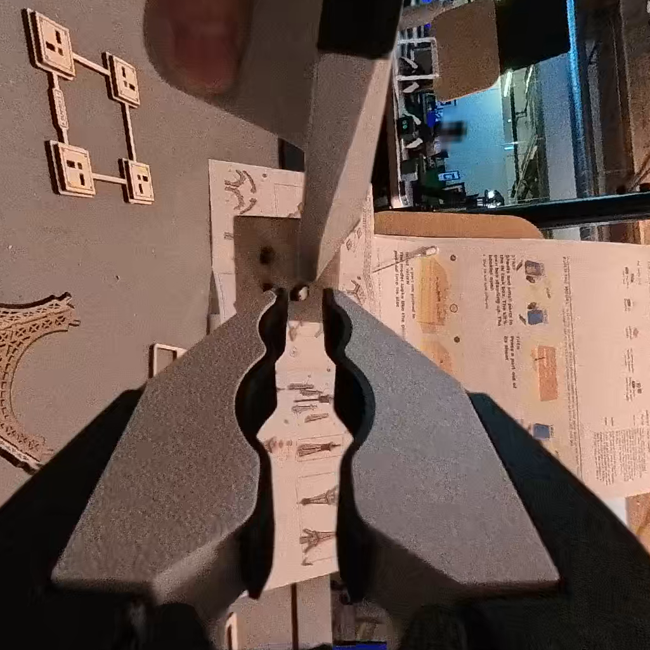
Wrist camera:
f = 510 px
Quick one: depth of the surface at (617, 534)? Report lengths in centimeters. I'd say 7.0 cm.
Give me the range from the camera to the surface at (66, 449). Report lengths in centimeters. 8.0 cm.
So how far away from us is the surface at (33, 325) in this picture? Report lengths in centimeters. That's 20.9 cm.
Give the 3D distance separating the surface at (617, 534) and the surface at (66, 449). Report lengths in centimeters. Around 8.2 cm.
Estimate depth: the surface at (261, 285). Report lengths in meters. Looks like 0.153 m.
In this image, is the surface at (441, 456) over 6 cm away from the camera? Yes
